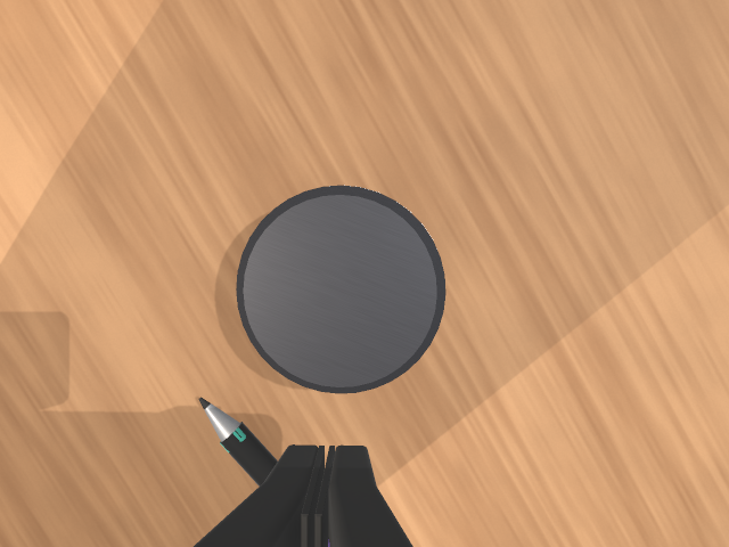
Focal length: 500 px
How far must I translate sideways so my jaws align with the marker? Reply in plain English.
The side offset from the fingertips to the marker works out to 4.9 cm left.
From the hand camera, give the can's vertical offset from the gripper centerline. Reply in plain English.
On the wrist cam picture, the can is away from where the fingers aim, vertically, by 3.6 cm up.
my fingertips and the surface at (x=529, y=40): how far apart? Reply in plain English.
The surface at (x=529, y=40) sits 19.9 cm from the gripper's fingertips.
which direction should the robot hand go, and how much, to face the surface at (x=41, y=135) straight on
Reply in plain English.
The horizontal and vertical correction to target the surface at (x=41, y=135) is 14.1 cm left and 10.4 cm up.
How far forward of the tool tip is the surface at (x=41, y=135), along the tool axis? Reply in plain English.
Depth-wise, along the approach, the surface at (x=41, y=135) lies in front of the fingers by 11.6 cm.
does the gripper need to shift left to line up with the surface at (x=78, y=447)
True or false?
True.
